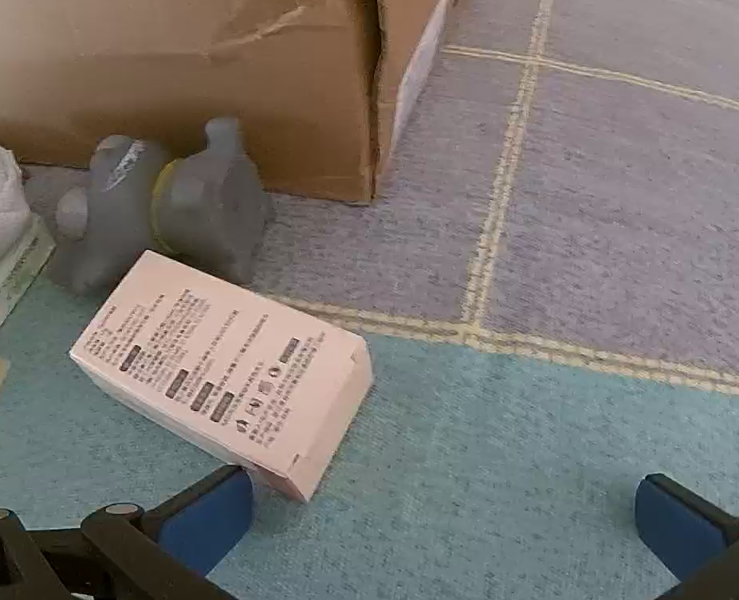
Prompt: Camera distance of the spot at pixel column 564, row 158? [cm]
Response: 20.9

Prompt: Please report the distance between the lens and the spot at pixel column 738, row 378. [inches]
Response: 6.0

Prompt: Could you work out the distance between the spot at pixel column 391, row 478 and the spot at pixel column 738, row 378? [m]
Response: 0.108

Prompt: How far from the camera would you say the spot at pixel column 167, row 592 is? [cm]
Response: 6.5

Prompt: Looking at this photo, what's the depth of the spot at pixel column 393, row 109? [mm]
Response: 178

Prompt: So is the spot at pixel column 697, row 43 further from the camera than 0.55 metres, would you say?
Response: no

